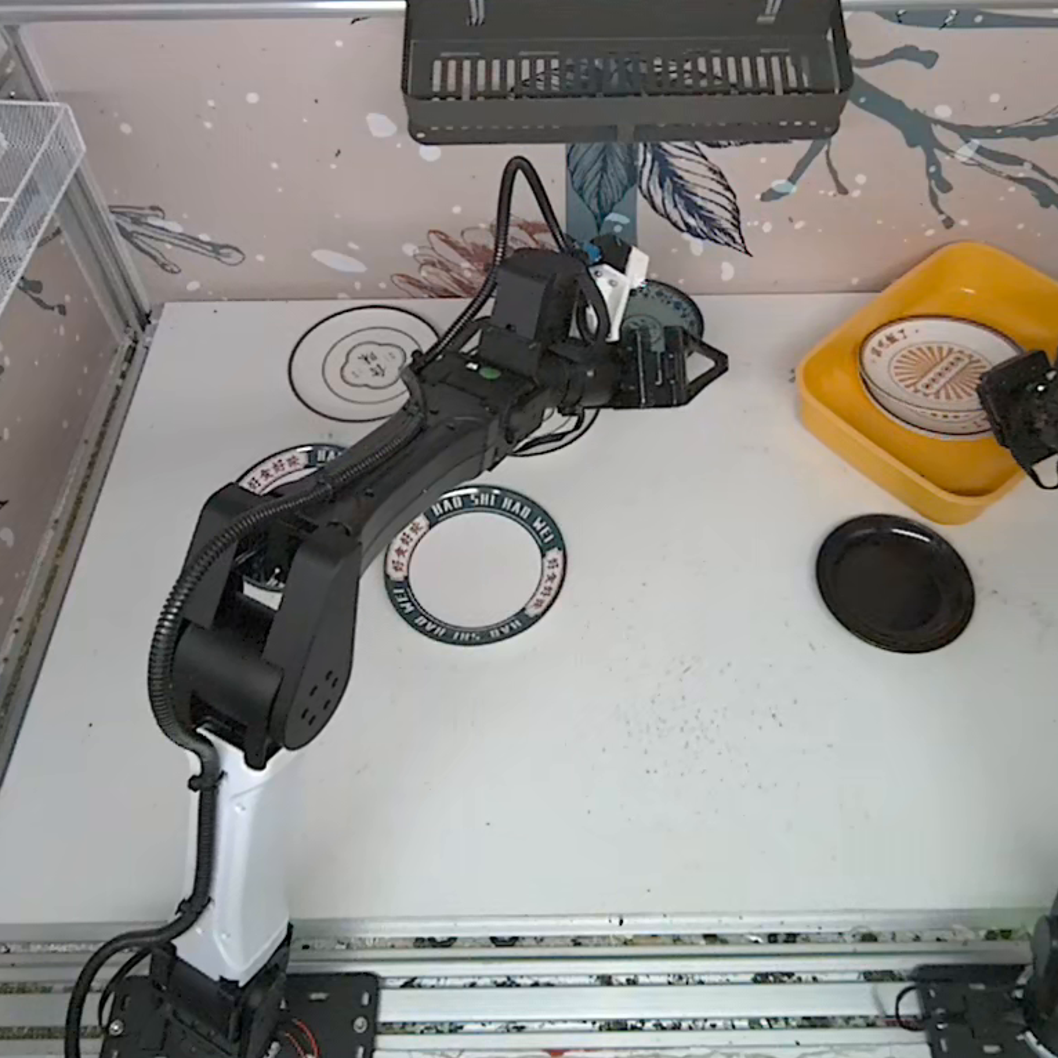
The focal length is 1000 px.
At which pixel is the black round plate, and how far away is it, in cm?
(887, 578), 96.8 cm
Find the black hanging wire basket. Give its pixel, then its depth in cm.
(553, 69), 107.8 cm
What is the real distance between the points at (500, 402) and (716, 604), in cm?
38.5
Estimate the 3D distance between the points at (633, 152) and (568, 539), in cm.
43.6
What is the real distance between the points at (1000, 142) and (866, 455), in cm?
39.2
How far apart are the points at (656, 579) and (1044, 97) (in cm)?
65.4
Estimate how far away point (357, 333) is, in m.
1.198
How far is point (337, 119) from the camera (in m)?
1.080
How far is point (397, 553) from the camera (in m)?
0.994
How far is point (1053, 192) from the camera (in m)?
1.154
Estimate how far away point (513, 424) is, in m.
0.714
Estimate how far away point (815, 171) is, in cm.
113.7
